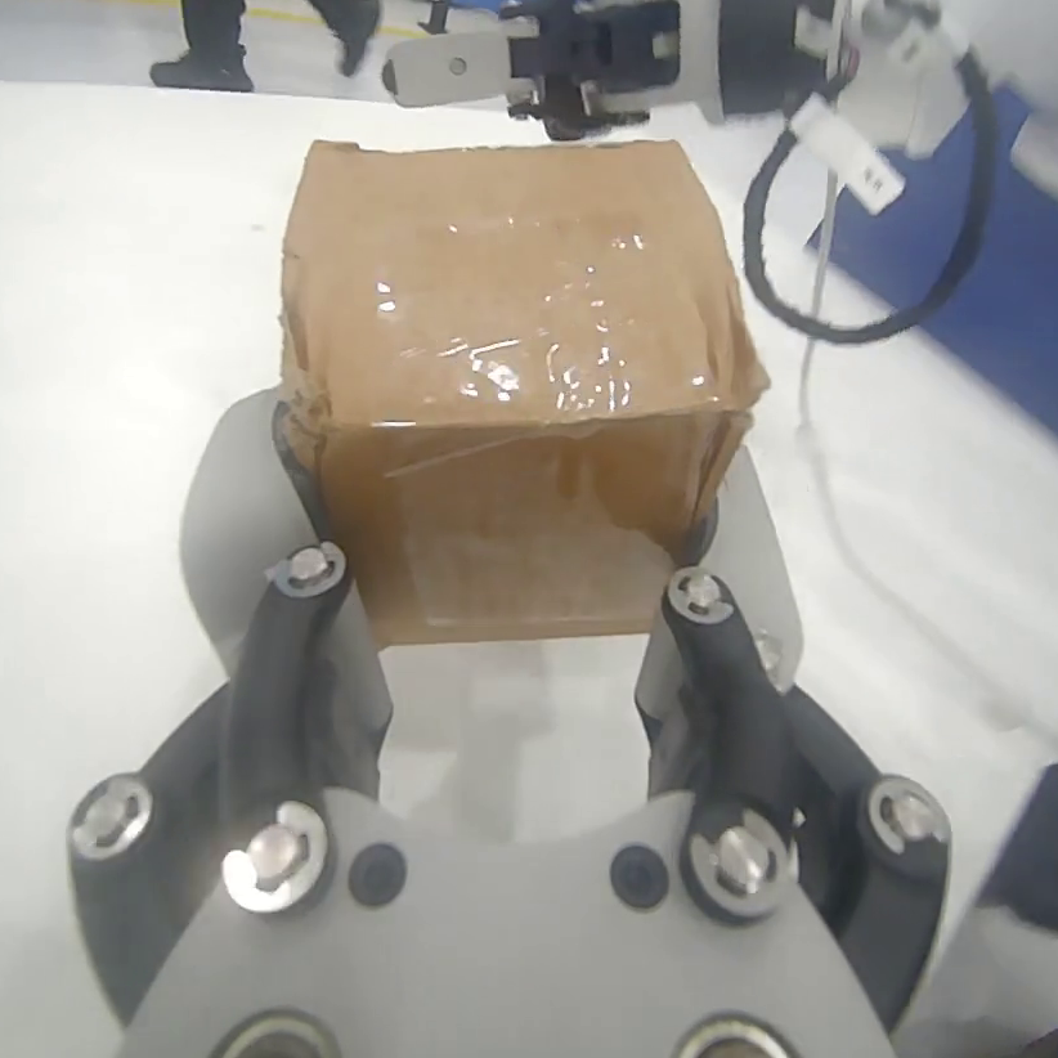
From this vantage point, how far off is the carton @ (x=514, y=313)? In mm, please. 99 millimeters.
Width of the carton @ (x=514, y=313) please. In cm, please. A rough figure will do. 7 centimeters.
